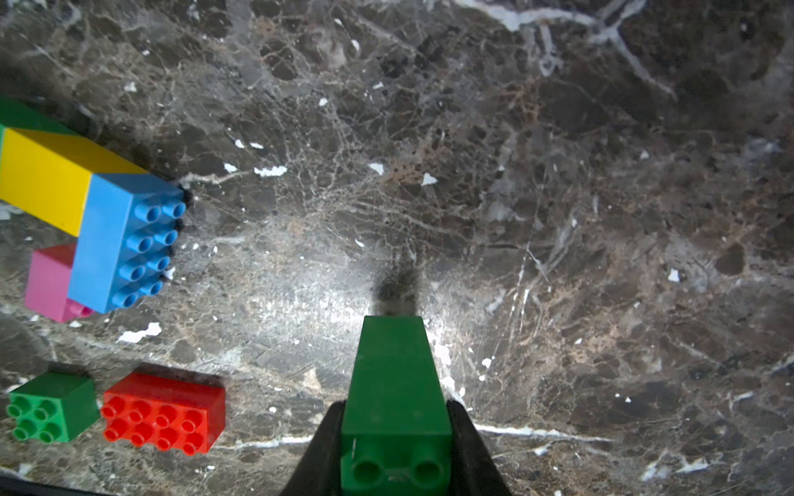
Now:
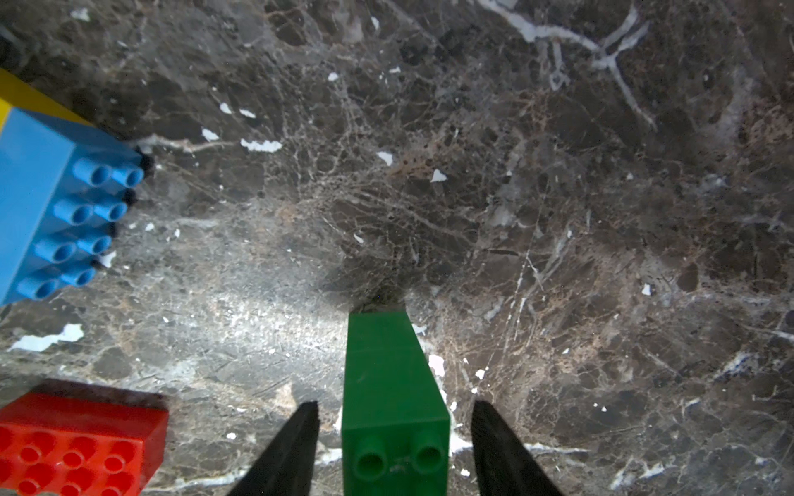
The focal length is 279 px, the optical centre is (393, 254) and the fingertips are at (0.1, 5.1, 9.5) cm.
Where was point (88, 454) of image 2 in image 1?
[172, 418]
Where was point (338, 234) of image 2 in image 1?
[341, 241]
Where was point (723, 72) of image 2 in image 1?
[768, 17]
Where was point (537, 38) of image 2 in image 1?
[522, 25]
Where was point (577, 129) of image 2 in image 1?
[576, 112]
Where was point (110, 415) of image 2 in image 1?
[185, 390]
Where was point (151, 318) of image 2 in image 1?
[205, 317]
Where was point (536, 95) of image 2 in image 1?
[525, 84]
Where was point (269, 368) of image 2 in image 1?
[296, 356]
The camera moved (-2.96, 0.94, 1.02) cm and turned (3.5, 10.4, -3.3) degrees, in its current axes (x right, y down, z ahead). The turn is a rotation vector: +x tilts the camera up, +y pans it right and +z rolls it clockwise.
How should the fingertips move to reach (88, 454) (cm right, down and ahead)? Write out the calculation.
Match in image 1: (172, 418)
Lens distortion: small
Without the rotation = (172, 418) rotated by (-3.5, -10.4, 3.3) degrees = (48, 460)
Disparity in x = 48 - 88 = -40 px
Pixels from centre = 48 - 393 = -345 px
Depth = (focal length * move right - pixels from centre * move ahead) / disparity = (279 * (-2.96) - (-345) * 1.02) / (-40) = (-825.84 - (-351.9)) / (-40) = -473.94 / (-40) = 11.8 cm
Right of the camera ≈ -12.9 cm
Down from the camera ≈ 7.9 cm
From the fingertips = (right, down, depth) - fingertips = (-12.9, 7.9, 11.8) - (0.1, 5.1, 9.5) = (-13.0, 2.8, 2.3) cm
If I closed now, would that point be between the fingertips? no
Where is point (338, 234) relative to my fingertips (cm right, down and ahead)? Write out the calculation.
Match in image 1: (341, 241)
Lens distortion: small
Without the rotation = (341, 241) rotated by (-3.5, -10.4, 3.3) degrees = (287, 253)
Disparity in x = 287 - 338 = -51 px
Pixels from centre = 287 - 393 = -106 px
Depth = (focal length * move right - pixels from centre * move ahead) / disparity = (279 * (-2.96) - (-106) * 1.02) / (-51) = (-825.84 - (-108.12)) / (-51) = -717.72 / (-51) = 14.1 cm
Right of the camera = (x - centre x) * depth / focal length = (338 - 393) * 14.1 / 279 = -2.8 cm
Down from the camera = (y - centre y) * depth / focal length = (234 - 254) * 14.1 / 279 = -1.0 cm
From the fingertips = (right, down, depth) - fingertips = (-2.8, -1.0, 14.1) - (0.1, 5.1, 9.5) = (-2.9, -6.1, 4.6) cm
If I closed now, would that point be between the fingertips? no
